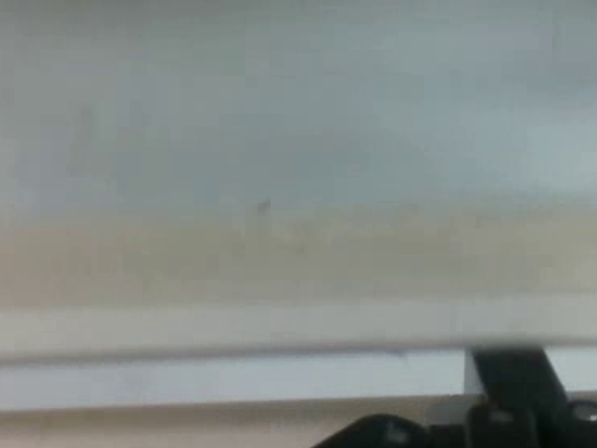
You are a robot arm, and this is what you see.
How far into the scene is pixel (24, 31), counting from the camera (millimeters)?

About 365 millimetres.

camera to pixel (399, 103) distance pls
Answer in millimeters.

About 348 millimetres.

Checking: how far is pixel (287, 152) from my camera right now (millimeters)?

About 348 millimetres.

